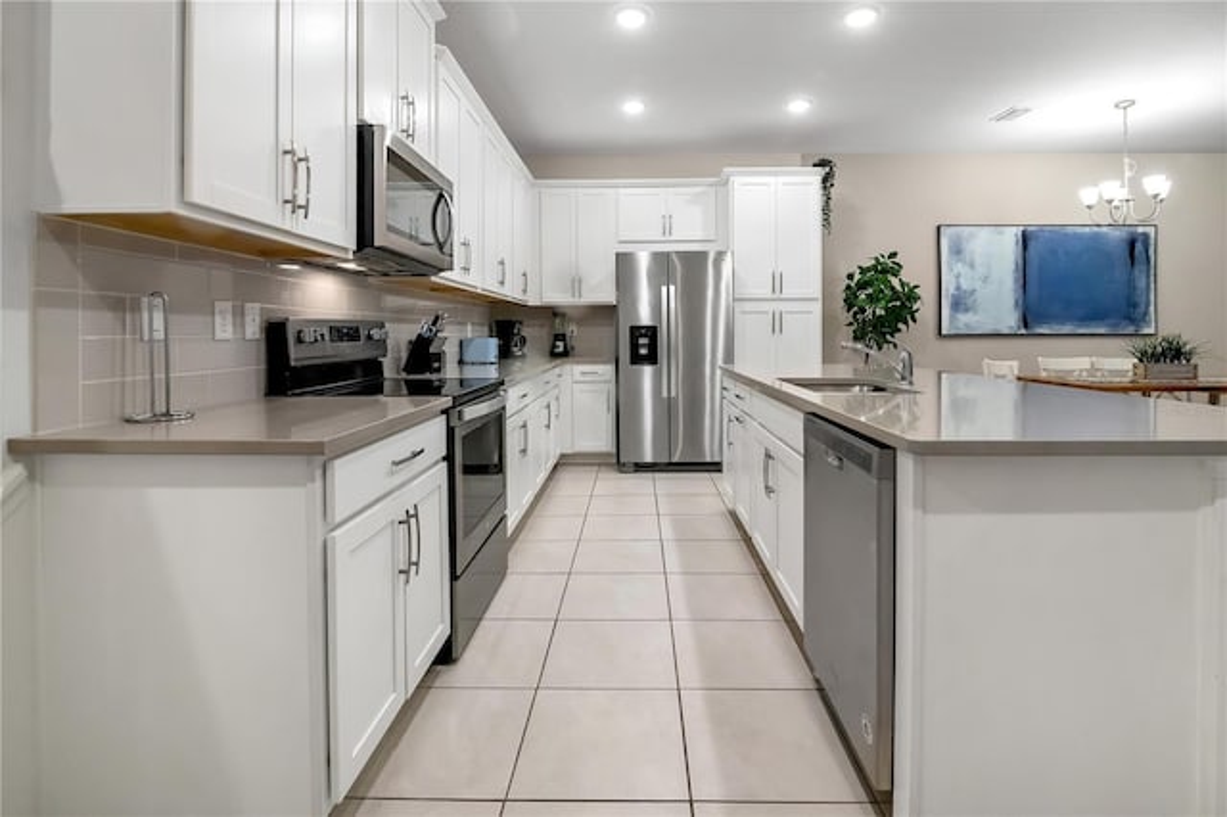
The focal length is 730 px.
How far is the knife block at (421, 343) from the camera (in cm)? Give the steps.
Endpoints: (436, 312), (423, 375)
Actual size ~ 30.9 cm
Size in the image = sqrt((436 - 423)**2 + (375 - 312)**2) = 64 px
Distance from the camera = focal length * actual size / size in the image = 730 * 30.9 / 64 = 352.5 cm
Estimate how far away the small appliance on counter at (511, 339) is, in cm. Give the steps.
Endpoints: (508, 319), (508, 358)
Actual size ~ 31.6 cm
Size in the image = 358 - 319 = 39 px
Distance from the camera = focal length * actual size / size in the image = 730 * 31.6 / 39 = 591.5 cm
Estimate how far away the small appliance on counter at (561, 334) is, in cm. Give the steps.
Endpoints: (563, 312), (560, 358)
Actual size ~ 39.3 cm
Size in the image = sqrt((563 - 560)**2 + (358 - 312)**2) = 46 px
Distance from the camera = focal length * actual size / size in the image = 730 * 39.3 / 46 = 623.7 cm
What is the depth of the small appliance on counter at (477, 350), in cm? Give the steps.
Endpoints: (459, 350), (499, 350)
Actual size ~ 25.3 cm
Size in the image = 499 - 459 = 40 px
Distance from the camera = focal length * actual size / size in the image = 730 * 25.3 / 40 = 461.7 cm
